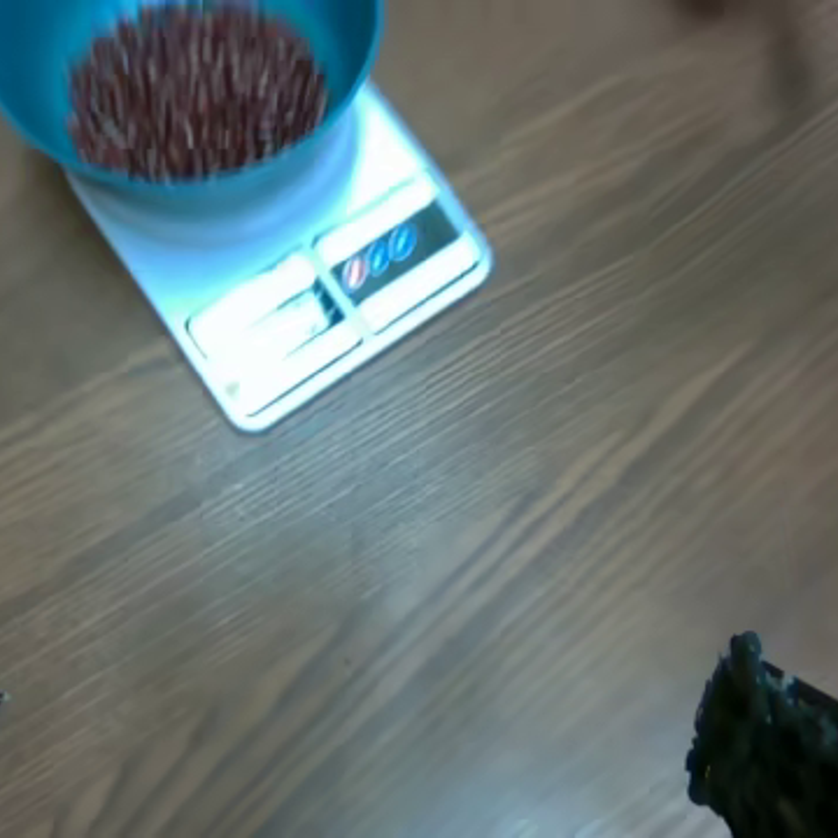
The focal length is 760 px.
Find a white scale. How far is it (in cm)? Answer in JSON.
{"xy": [292, 282], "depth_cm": 36.6}
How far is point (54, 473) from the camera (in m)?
0.362
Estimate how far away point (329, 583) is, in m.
0.360
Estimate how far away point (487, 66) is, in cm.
41.9
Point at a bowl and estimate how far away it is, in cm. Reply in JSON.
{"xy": [29, 36], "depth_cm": 33.3}
